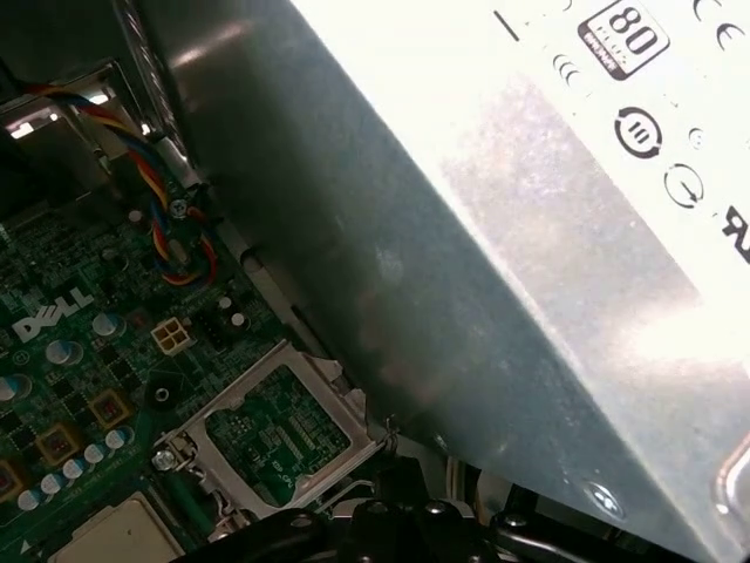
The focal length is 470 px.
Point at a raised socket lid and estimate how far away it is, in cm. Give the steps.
Pixel: (271, 428)
Opposite edges: (211, 490), (335, 392)
Span in the image = sqrt((335 - 211)**2 + (490 - 392)**2) = 158 px
Physical span ~ 5.5 cm
Distance from the camera = focal length * physical span / span in the image = 470 * 5.5 / 158 = 16.4 cm
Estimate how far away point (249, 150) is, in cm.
10.2
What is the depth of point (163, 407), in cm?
16.5
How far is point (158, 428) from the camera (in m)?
0.163
